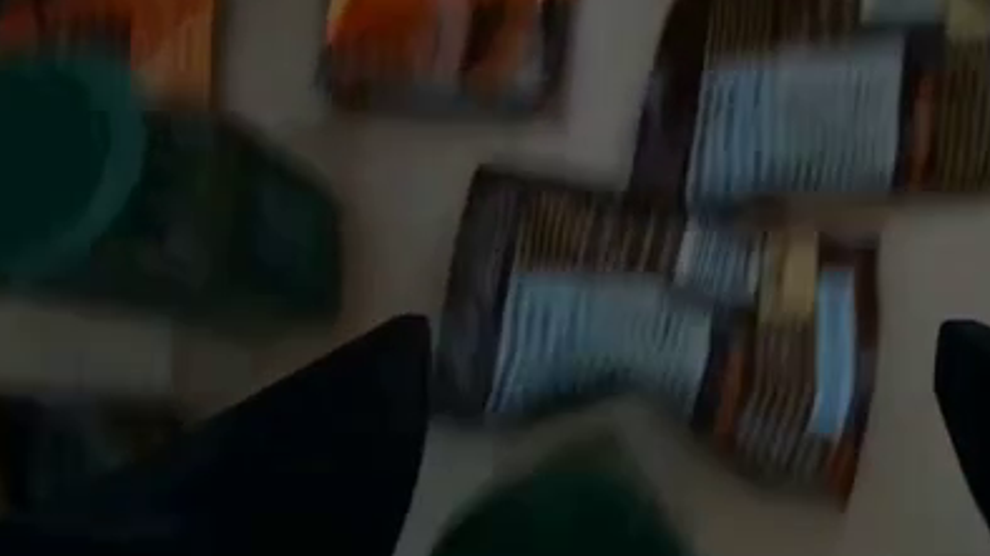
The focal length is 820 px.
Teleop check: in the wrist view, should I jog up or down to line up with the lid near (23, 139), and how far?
In the tool frame, the up-or-down offset from the tool line to the lid near (23, 139) is 1.6 centimeters up.
